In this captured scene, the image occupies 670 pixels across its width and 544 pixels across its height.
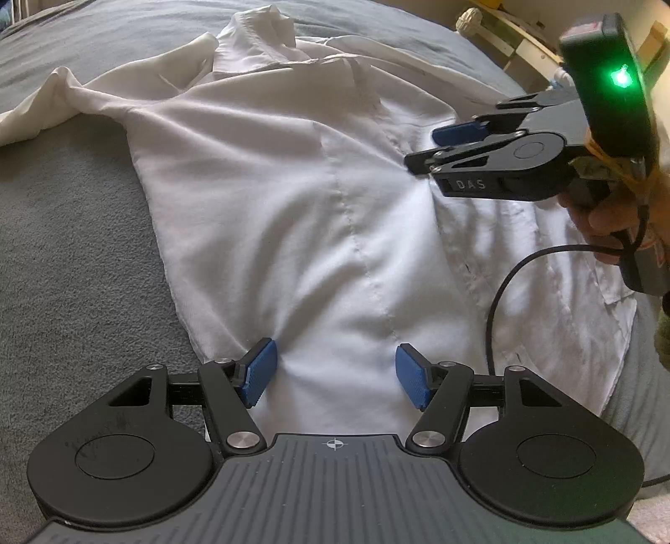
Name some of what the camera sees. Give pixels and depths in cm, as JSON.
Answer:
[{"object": "white shirt", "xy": [293, 201], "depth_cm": 18.8}, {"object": "grey bedspread", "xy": [71, 234], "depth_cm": 13.1}]

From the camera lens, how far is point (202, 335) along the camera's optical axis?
13.5cm

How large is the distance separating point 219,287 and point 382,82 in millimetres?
282

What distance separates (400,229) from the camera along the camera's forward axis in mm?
203

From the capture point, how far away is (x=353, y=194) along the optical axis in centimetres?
20.7

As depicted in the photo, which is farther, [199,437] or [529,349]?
[529,349]

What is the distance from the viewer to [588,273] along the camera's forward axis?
0.283m

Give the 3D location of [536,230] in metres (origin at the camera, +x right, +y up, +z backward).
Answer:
(0.201, 0.045, -0.269)

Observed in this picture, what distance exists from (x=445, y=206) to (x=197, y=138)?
0.191m

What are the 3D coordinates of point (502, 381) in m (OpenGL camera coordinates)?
(0.053, -0.035, -0.087)

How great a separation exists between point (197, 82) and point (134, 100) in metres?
0.056

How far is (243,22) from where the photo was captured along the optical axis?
24.1 cm

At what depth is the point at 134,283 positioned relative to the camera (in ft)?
0.444

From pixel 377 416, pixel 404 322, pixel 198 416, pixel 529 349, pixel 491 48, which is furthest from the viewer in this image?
pixel 491 48

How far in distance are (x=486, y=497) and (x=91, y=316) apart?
0.557ft

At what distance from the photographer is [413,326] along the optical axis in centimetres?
17.4

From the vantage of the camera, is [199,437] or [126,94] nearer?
[199,437]

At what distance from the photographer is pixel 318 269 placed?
0.173 meters
